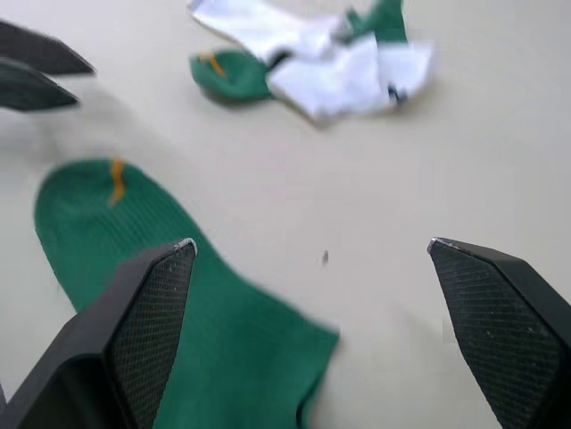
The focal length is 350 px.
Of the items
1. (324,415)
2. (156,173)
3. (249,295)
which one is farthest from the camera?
(156,173)

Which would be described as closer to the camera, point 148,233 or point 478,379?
point 478,379

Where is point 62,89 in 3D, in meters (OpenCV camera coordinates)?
(-0.147, -0.080, 0.227)

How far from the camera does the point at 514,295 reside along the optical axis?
0.067m

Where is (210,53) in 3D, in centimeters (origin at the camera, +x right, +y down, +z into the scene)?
(-7.5, -15.7, 34.5)

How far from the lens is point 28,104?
0.229 m

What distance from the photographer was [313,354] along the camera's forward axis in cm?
15.7

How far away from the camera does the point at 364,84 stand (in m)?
0.277

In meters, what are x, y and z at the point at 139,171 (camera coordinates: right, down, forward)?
(-0.099, -0.027, 0.235)

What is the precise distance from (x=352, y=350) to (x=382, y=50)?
24.9 cm

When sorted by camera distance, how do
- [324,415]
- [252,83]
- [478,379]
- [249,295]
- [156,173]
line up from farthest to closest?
[252,83] → [156,173] → [249,295] → [324,415] → [478,379]

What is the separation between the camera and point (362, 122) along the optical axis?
0.870 ft

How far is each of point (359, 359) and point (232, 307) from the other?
0.215ft

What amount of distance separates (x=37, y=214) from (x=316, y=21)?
0.319m

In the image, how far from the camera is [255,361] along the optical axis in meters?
0.158

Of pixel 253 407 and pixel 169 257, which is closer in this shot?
pixel 169 257

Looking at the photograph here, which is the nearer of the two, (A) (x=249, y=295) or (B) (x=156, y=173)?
(A) (x=249, y=295)

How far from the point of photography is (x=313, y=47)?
0.307m

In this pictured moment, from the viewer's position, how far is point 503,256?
78 mm

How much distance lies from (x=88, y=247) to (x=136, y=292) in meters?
0.164

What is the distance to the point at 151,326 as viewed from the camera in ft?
0.233

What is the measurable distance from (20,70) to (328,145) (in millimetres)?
202
